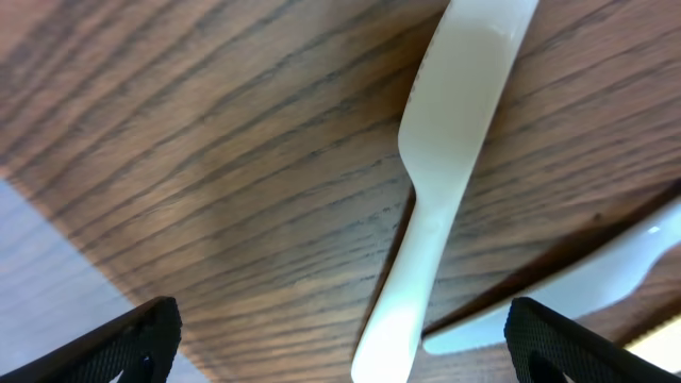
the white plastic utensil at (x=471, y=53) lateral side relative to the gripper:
Right
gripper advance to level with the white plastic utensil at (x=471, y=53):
1.0 inches
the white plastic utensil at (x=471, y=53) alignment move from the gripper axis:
1.4 inches right / 2.6 inches up
